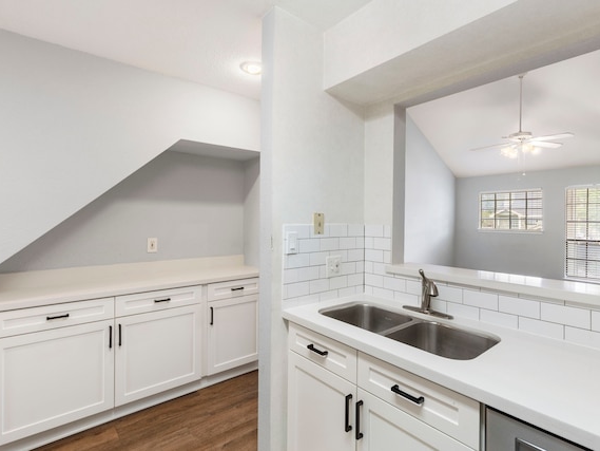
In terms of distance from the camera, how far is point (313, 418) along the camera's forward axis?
1401mm

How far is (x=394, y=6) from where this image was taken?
4.48 feet

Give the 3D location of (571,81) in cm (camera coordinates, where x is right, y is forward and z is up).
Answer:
(332, 378, 176)

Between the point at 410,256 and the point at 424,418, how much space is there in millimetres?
4861

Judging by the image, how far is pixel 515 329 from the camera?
132 centimetres

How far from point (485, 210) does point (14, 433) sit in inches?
323

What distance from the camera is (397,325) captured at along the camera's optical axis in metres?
1.59

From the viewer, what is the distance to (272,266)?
1553 millimetres

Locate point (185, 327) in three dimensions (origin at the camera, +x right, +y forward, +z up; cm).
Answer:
(-85, 226, -75)

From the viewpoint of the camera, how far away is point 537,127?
4826 millimetres

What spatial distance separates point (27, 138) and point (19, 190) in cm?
30

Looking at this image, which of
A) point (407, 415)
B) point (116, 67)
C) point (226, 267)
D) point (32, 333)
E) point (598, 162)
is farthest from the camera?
point (598, 162)

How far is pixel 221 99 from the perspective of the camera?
2.46m

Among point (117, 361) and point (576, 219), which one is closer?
point (117, 361)

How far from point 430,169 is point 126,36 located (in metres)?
5.84

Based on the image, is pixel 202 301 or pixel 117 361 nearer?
pixel 117 361

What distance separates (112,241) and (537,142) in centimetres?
485

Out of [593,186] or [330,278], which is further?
[593,186]

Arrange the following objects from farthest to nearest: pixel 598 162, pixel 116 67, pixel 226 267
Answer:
pixel 598 162, pixel 226 267, pixel 116 67

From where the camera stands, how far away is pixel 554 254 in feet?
20.3

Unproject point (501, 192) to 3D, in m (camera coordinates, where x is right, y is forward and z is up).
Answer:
(4.55, 6.98, 0.74)

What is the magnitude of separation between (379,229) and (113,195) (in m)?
2.02

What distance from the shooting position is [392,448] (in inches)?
42.8
